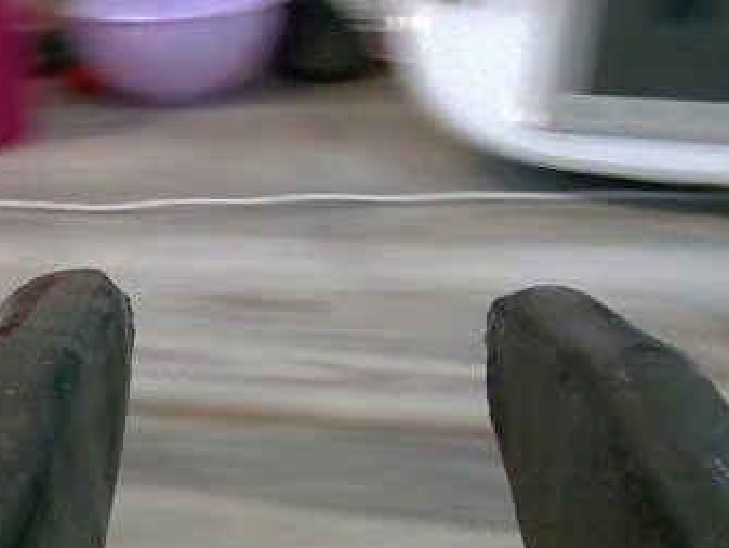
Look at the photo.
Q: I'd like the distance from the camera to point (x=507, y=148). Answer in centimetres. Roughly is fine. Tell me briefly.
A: Looking through the camera, point (x=507, y=148) is about 41 cm away.
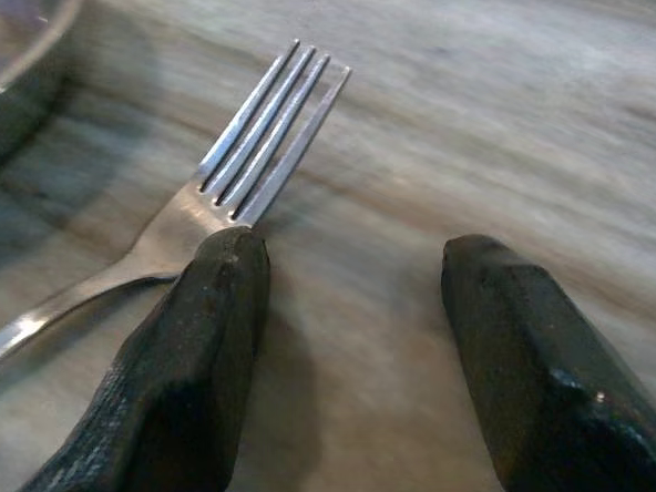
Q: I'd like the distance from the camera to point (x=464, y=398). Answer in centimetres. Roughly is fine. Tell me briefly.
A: Looking through the camera, point (x=464, y=398) is about 8 cm away.
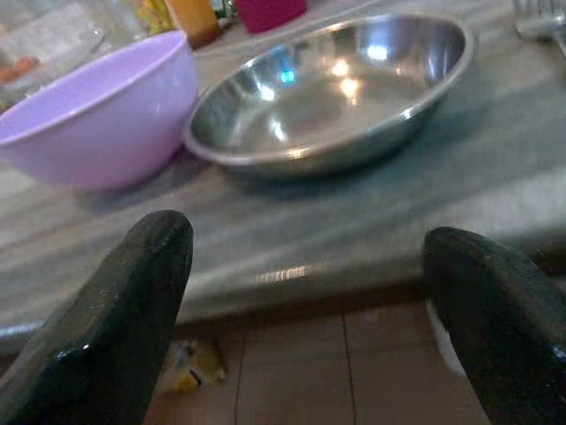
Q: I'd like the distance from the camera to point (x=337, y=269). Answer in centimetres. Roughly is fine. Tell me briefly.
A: Looking through the camera, point (x=337, y=269) is about 13 cm away.
